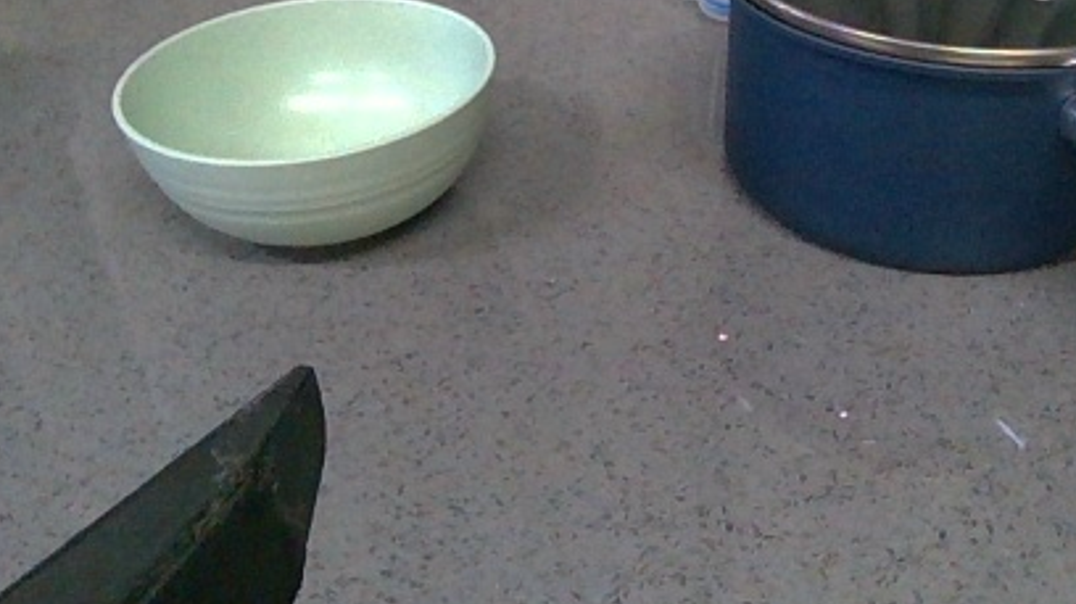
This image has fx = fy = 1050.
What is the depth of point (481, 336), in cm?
33.8
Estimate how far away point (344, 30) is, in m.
0.432
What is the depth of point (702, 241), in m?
0.382
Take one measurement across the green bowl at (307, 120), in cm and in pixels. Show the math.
Real size ≈ 12.1 cm
Edge pixels: (117, 120), (483, 120)
Size in the image = 483 - 117 = 366 px
